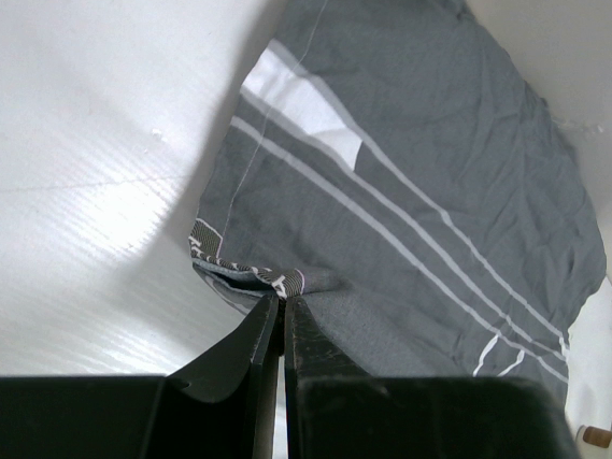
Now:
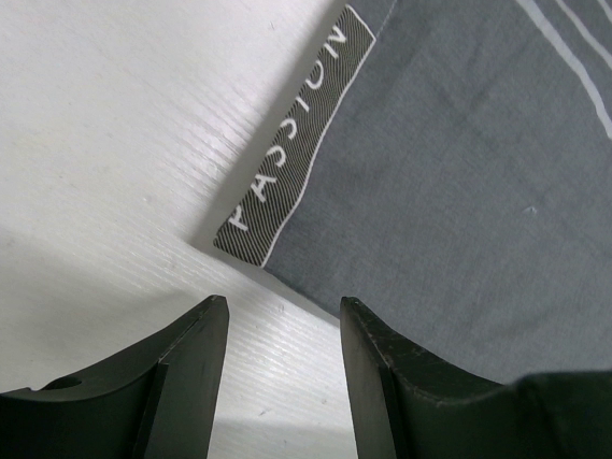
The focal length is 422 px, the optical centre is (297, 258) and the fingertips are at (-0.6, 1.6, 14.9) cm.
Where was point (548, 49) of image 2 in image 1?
[354, 220]
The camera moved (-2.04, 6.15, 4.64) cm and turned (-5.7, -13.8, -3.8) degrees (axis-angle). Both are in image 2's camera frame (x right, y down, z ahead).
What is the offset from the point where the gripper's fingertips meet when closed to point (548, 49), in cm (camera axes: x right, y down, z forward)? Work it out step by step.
In image 1: (354, 220)
Lens distortion: small
With the camera's turn undone = (354, 220) rotated by (5.7, 13.8, 3.8) degrees = (469, 181)
Shift in y = 181 − 49 = 132 px
Pixels from centre = 181 − 258 = -77 px
Depth = (focal length × move down − pixels from centre × move ahead) / shift = (422 × 6.15 − (-77) × 4.64) / 132 = (2595.3 − (-357.28)) / 132 = 2952.58 / 132 = 22.4 cm
Right of the camera ≈ 13.5 cm
Down from the camera ≈ -11.2 cm
Offset = (right, down, depth) − fingertips = (13.5, -11.2, 22.4) − (-0.6, 1.6, 14.9) = (14.1, -12.8, 7.5) cm
Between the fingers? no
